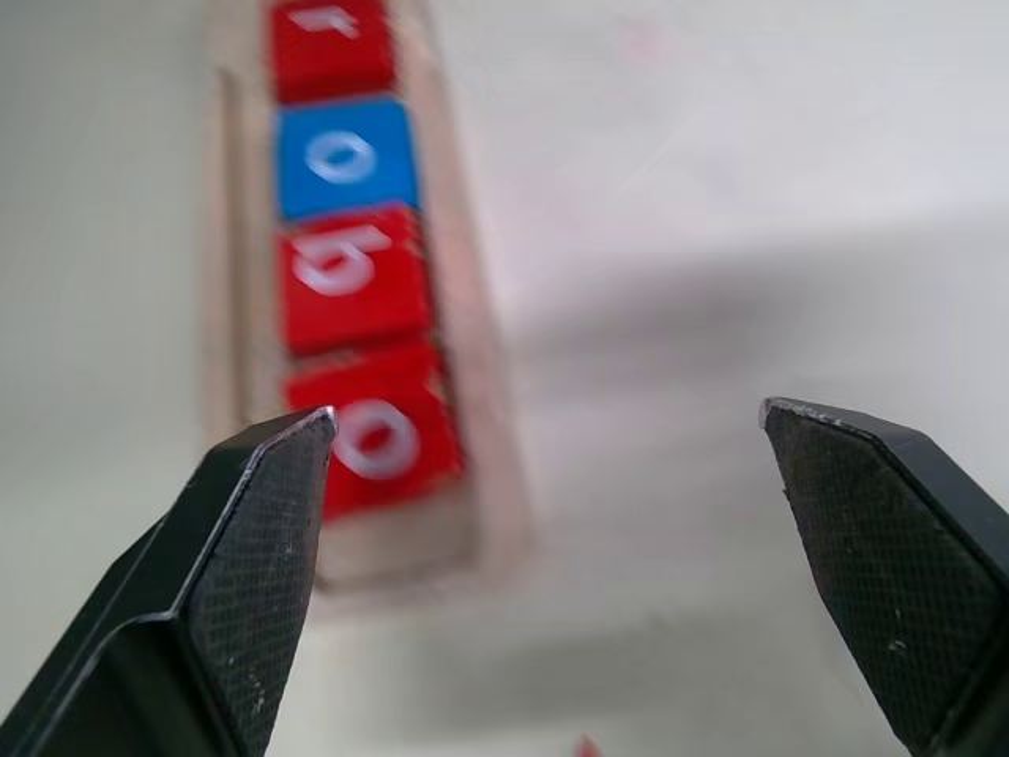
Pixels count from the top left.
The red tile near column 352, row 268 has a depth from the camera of 13 cm.
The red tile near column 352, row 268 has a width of 3 cm.
